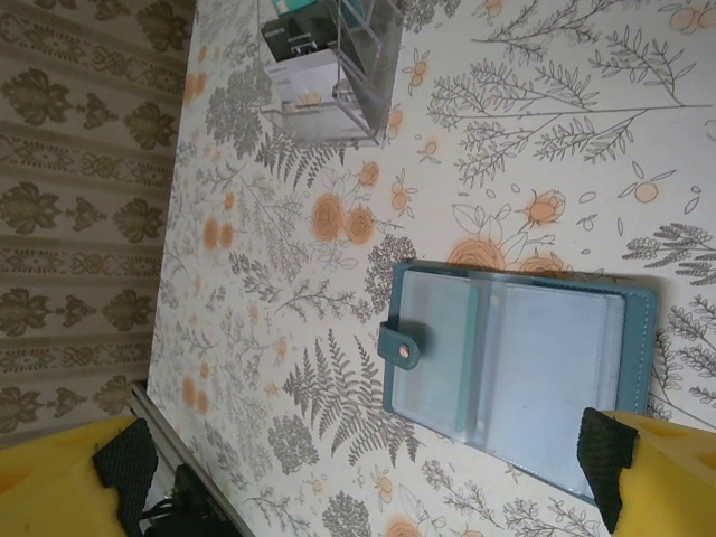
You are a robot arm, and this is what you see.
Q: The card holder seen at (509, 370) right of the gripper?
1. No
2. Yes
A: 2
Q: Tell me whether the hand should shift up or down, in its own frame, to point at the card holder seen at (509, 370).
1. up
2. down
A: 2
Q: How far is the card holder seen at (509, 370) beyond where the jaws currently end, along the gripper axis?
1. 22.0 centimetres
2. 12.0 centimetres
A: 2
